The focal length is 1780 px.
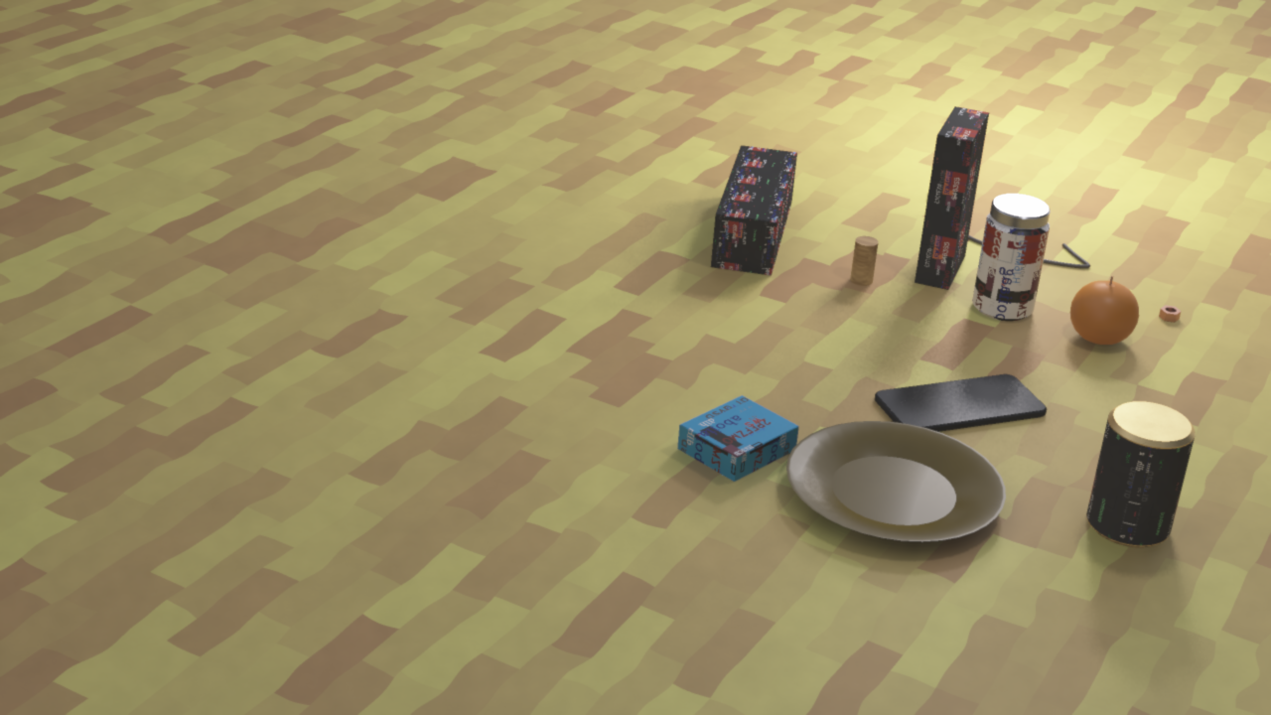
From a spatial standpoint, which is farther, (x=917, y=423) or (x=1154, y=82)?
(x=1154, y=82)

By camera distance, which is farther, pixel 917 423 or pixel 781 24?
pixel 781 24

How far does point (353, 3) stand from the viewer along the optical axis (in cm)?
272.2

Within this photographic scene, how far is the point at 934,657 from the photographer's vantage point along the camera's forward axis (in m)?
1.409

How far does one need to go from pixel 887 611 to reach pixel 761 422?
26.2 cm

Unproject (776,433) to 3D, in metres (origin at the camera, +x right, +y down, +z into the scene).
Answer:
(0.131, 0.070, 1.640)

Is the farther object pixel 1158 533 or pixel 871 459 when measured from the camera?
pixel 871 459

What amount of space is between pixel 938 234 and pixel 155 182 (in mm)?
918

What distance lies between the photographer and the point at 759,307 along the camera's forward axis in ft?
6.296

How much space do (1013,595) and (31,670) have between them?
0.785 metres

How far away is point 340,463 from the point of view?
5.255ft

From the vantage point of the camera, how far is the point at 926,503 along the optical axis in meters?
1.595

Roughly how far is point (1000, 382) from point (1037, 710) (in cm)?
49.7

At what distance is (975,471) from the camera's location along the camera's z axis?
1.631 metres

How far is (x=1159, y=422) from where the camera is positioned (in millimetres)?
1535

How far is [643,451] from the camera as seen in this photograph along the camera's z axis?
64.98 inches

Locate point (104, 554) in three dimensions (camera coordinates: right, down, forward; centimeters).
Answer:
(-43.6, 16.2, 146.1)
